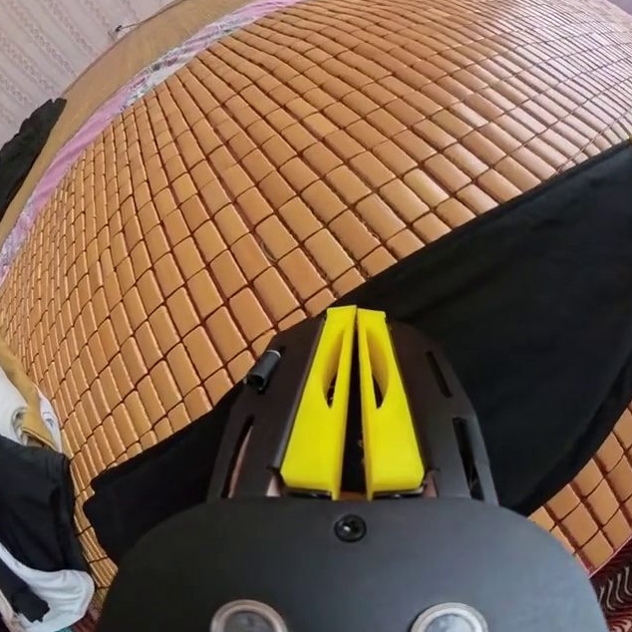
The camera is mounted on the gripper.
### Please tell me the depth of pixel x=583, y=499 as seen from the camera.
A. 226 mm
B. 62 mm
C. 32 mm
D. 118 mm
D. 118 mm

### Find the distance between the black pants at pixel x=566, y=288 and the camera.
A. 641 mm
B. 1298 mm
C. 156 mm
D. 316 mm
C. 156 mm

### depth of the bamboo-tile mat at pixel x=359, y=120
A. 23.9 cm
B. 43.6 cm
A. 23.9 cm

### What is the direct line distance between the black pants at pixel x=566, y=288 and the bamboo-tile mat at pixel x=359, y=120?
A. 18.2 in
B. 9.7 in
B. 9.7 in

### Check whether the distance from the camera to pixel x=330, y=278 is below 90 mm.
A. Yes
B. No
B. No

